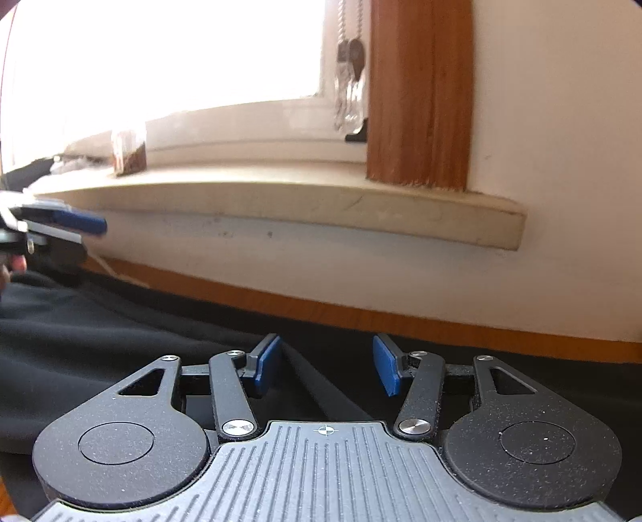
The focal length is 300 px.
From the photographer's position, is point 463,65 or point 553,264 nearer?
point 463,65

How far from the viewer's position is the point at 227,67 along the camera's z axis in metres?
0.320

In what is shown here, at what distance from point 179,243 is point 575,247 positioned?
38.7cm

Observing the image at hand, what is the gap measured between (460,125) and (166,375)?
21.3 cm

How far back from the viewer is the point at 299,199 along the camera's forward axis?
221 mm

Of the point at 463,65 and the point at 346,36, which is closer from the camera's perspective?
the point at 463,65

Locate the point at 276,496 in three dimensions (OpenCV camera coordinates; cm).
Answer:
(-0.7, 3.8, 4.0)

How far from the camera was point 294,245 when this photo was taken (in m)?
0.262

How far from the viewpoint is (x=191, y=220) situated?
0.285 m

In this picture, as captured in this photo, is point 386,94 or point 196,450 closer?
point 196,450

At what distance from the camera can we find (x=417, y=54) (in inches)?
6.28

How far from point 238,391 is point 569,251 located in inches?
10.38

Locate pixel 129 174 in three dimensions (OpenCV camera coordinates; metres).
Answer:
(-0.235, -0.122, 0.304)

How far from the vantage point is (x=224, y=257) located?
291 mm

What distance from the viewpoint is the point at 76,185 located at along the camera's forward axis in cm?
27.5

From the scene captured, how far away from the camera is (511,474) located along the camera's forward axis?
3.9 centimetres

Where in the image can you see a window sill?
(281, 197)

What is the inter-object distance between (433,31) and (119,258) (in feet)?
1.387
